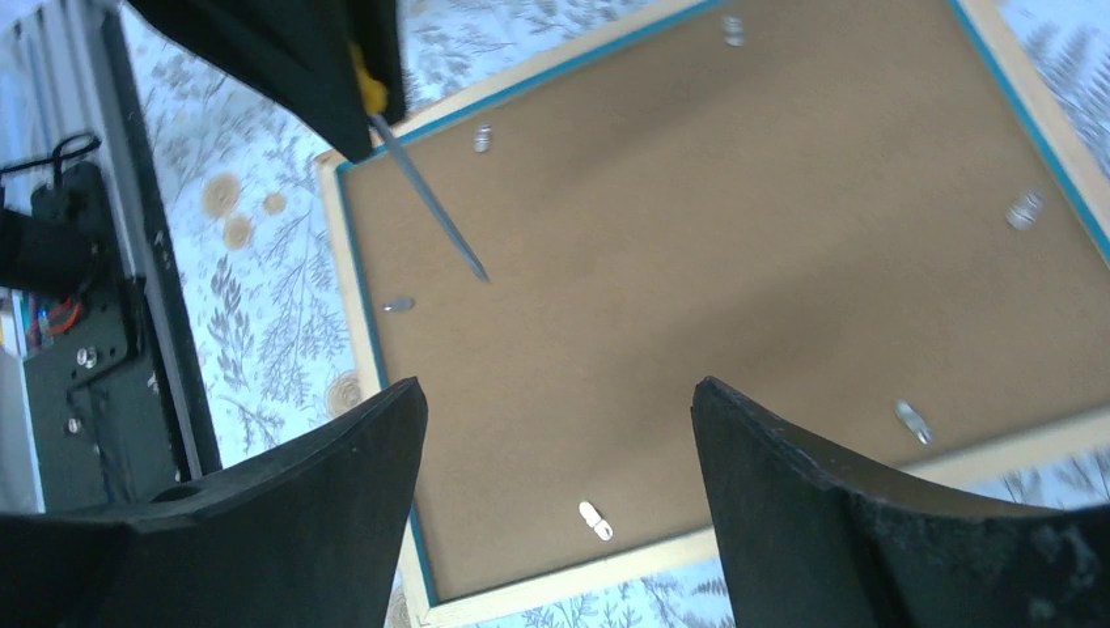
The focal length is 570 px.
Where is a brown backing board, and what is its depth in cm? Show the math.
Location: (729, 206)
Edge pixels: (385, 367), (1043, 168)
Apparent size = sqrt((1043 - 385)^2 + (367 - 168)^2) = 687 px
Actual size: about 40.9 cm
Depth = focal length * actual size / apparent size = 570 * 40.9 / 687 = 33.9 cm
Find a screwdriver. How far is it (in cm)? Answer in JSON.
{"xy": [372, 88], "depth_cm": 19.3}
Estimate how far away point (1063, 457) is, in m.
0.285
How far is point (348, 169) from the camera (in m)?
0.420
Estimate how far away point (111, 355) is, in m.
0.444
